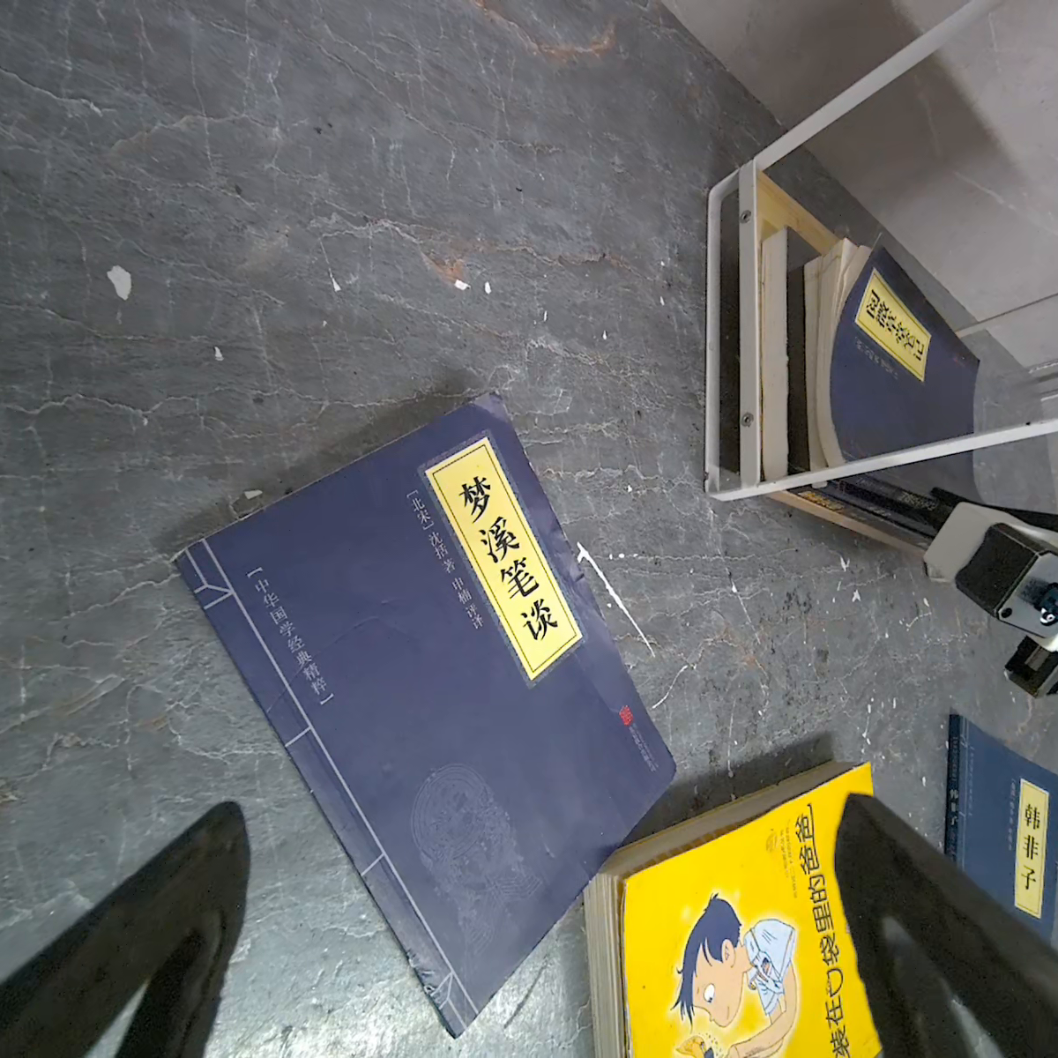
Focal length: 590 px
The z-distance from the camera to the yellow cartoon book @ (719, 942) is two hundred seventy-eight millimetres.
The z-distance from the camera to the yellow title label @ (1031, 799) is four hundred ninety-five millimetres.
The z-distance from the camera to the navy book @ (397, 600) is two hundred twenty-three millimetres.
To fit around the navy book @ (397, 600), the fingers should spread one hundred thirty-three millimetres.
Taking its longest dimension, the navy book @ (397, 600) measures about one hundred eighty-seven millimetres.
